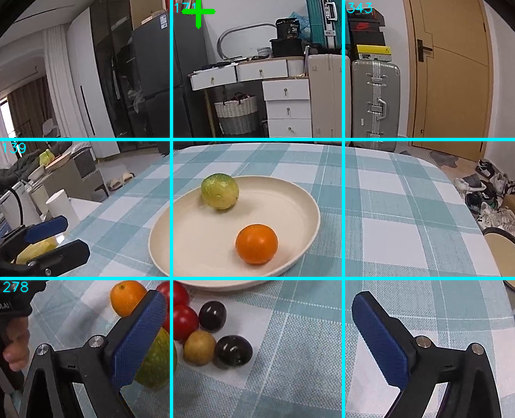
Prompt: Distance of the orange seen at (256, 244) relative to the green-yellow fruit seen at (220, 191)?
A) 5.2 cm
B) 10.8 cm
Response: B) 10.8 cm

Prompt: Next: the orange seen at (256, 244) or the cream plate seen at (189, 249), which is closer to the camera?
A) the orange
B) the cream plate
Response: A) the orange

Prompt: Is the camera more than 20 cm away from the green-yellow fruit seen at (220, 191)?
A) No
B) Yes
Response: B) Yes

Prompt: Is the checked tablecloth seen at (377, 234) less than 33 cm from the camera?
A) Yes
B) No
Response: A) Yes

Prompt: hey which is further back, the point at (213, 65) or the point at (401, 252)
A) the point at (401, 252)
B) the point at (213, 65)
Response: B) the point at (213, 65)

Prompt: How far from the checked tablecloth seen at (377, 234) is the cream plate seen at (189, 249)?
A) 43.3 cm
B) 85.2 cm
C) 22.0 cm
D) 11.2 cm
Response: C) 22.0 cm

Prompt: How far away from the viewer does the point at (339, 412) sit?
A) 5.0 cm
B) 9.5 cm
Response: B) 9.5 cm

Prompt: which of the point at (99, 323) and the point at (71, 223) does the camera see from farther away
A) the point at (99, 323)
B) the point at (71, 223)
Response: B) the point at (71, 223)

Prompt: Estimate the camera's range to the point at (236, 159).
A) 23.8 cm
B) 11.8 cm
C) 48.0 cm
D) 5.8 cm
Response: C) 48.0 cm

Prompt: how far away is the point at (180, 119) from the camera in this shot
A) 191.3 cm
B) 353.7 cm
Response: A) 191.3 cm

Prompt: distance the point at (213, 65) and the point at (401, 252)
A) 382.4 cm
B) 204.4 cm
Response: B) 204.4 cm

